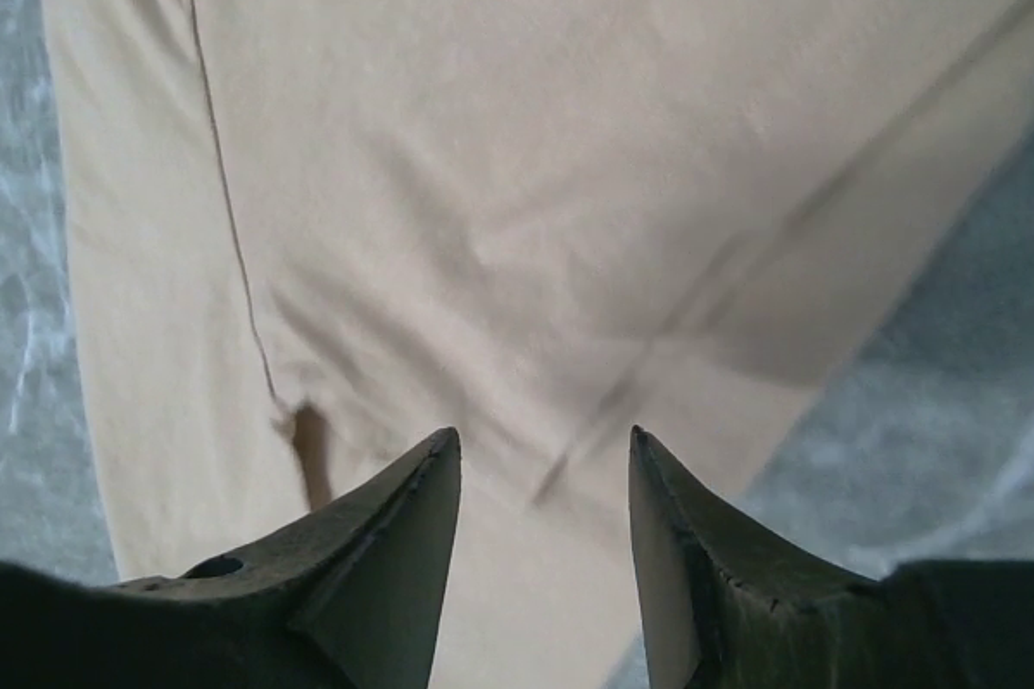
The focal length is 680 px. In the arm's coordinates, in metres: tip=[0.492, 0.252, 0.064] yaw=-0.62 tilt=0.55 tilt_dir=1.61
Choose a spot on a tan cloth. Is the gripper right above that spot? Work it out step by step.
Tan cloth: at (535, 201)
Going straight down, the gripper lands at: (606, 360)
Gap right in the image: about -0.019 m
Gap up in the image: about 0.043 m
Image right, in the arm's axes = (cos(yaw), sin(yaw)) = (cos(-0.62), sin(-0.62)) = (0.814, -0.581)
Image up, in the arm's axes = (-sin(yaw), cos(yaw)) = (0.581, 0.814)
Move = gap right * image right + gap up * image up = -0.019 * (0.814, -0.581) + 0.043 * (0.581, 0.814) = (0.010, 0.046) m
Target = tip + move = (0.492, 0.252) + (0.010, 0.046) = (0.502, 0.298) m
Length of the move = sqrt(0.010^2 + 0.046^2) = 0.047 m
Lined up (within 0.02 m)? 0.047 >= 0.02, so no
